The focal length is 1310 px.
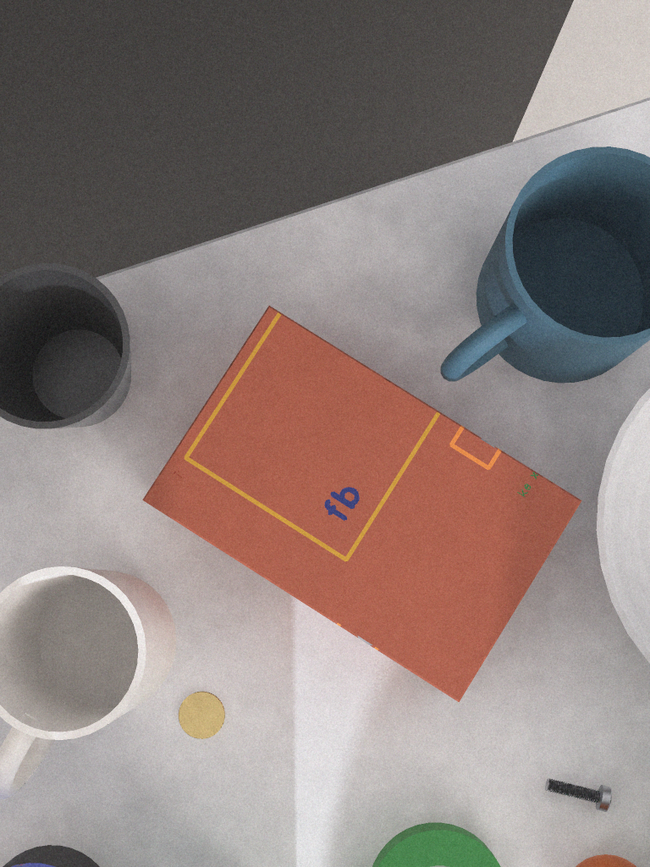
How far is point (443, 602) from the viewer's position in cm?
54.9

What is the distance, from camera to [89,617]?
0.607m

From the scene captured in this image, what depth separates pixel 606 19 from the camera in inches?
63.18

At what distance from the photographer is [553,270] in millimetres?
628

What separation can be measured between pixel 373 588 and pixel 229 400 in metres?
0.101

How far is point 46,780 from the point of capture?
602 millimetres

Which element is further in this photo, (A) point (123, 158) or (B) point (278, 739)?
(A) point (123, 158)

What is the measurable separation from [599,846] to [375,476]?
205 mm

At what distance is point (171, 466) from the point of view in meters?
0.556

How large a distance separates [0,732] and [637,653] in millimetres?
298

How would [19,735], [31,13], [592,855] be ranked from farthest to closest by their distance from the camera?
[31,13], [592,855], [19,735]

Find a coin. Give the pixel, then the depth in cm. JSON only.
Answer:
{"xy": [201, 715], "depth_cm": 60.4}

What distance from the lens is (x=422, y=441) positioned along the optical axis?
55.8 cm

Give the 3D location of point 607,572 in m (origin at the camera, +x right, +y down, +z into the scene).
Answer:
(0.122, 0.060, 0.568)

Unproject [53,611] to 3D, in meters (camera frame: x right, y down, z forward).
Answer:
(-0.126, 0.083, 0.607)

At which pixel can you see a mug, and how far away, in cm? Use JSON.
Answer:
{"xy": [74, 659], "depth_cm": 60.4}

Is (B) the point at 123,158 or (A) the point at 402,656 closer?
(A) the point at 402,656

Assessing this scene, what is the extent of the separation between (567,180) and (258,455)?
18.0cm

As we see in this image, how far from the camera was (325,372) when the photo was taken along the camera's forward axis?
56.1cm
